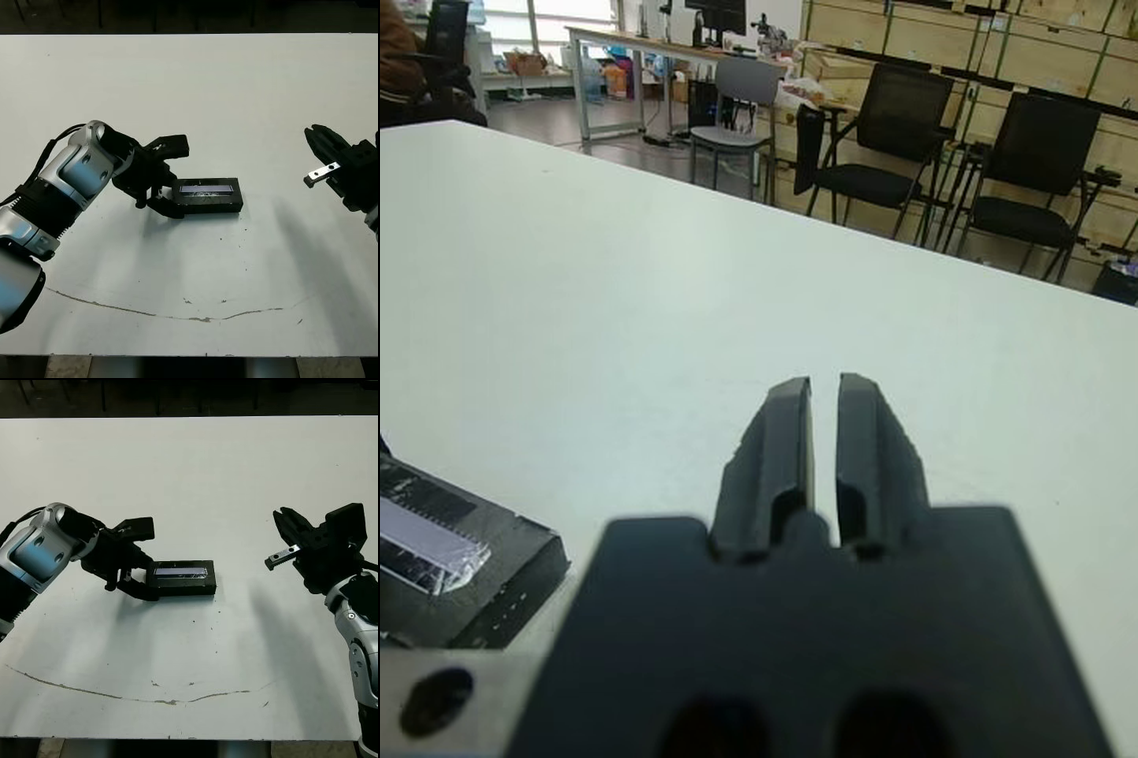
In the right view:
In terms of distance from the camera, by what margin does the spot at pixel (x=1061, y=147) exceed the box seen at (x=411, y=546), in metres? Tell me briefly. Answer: 2.08 m more distance.
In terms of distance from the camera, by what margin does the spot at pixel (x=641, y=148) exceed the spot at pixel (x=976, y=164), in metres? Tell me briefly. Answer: 1.60 m more distance.
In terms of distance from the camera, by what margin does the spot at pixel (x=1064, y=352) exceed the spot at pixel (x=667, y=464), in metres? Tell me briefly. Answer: 0.16 m more distance.
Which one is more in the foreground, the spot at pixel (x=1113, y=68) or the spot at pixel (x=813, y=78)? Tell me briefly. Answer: Closer: the spot at pixel (x=1113, y=68)
